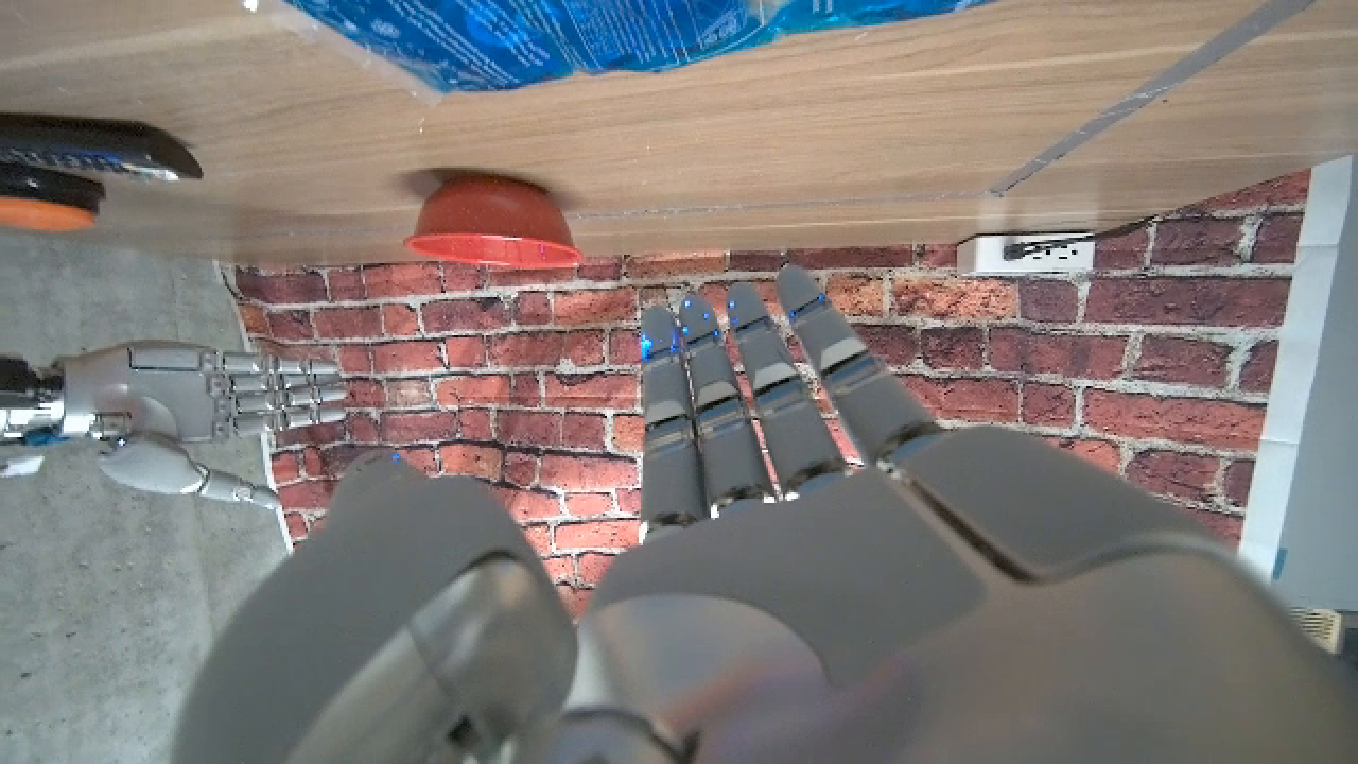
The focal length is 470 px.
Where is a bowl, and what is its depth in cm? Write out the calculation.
Location: (493, 219)
Edge pixels: (422, 211), (567, 226)
Apparent size = √((567 − 422)² + (226 − 211)²) = 146 px
Actual size ≈ 12.2 cm
Depth = focal length × actual size ÷ apparent size = 470 × 12.2 ÷ 146 = 39.3 cm
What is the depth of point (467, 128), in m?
0.316
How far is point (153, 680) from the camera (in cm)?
84.8
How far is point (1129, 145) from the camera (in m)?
0.342
